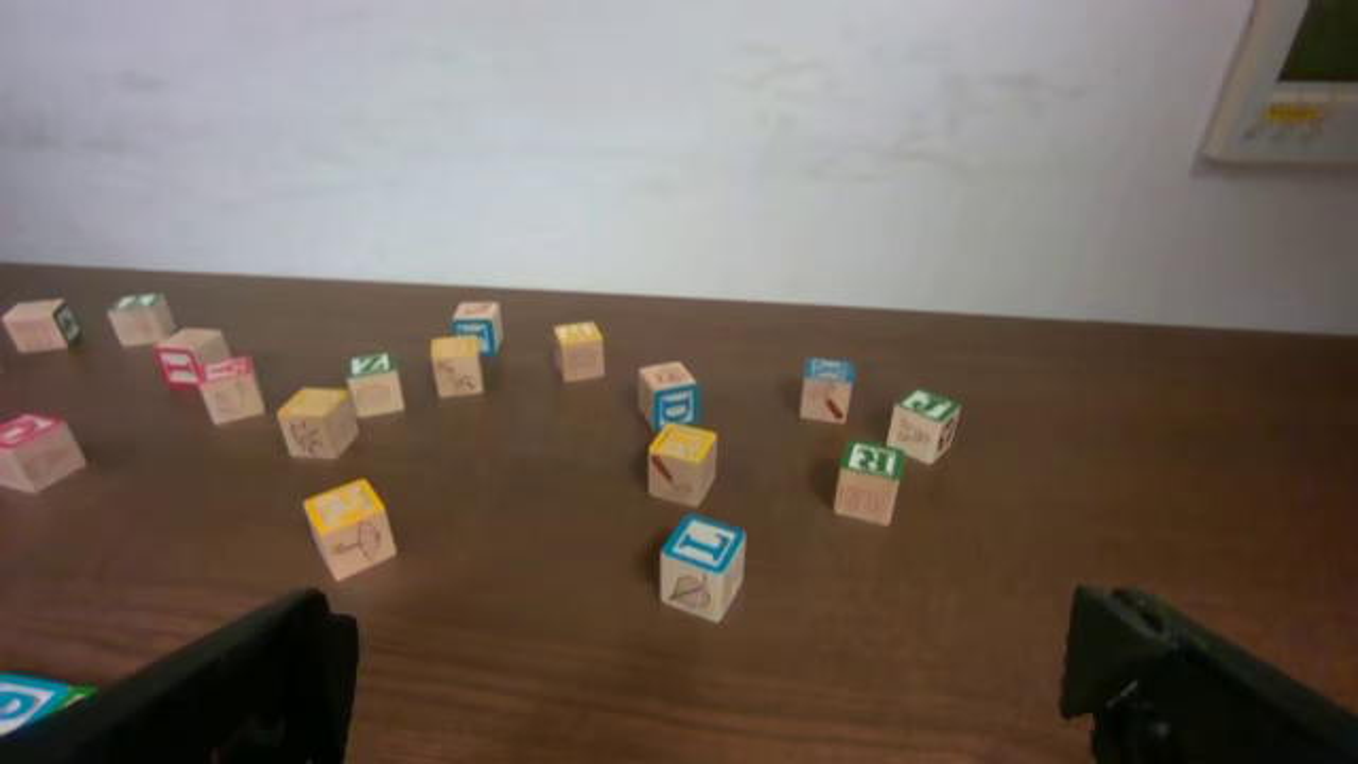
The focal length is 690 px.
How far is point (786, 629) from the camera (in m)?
0.307
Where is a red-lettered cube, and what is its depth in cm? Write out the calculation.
Position in the image: (39, 448)
Opposite edges: (42, 414), (42, 489)
Size in pixels = 489 − 414 = 75 px
Actual size ≈ 4.3 cm
Distance from the camera = focal length × actual size ÷ size in pixels = 690 × 4.3 ÷ 75 = 39.6 cm
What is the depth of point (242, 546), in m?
0.350
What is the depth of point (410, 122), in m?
0.593
